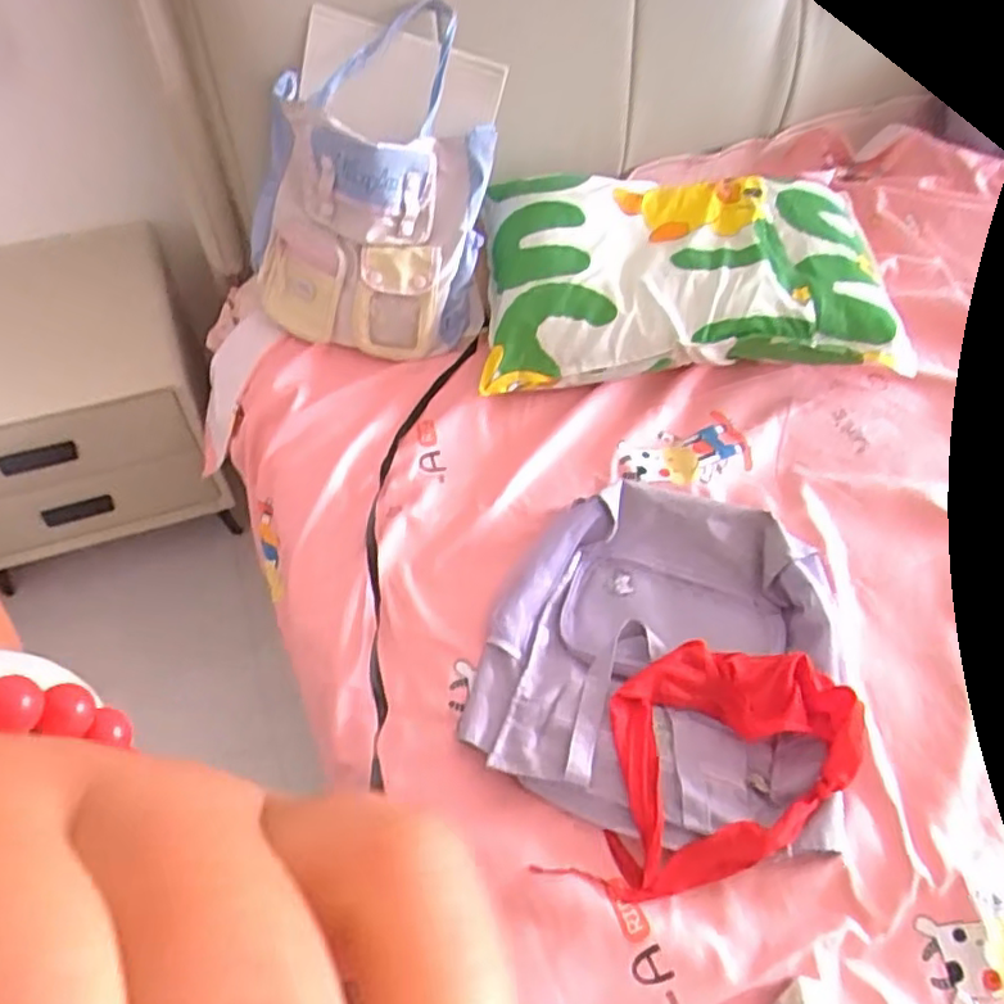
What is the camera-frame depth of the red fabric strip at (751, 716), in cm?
70.9
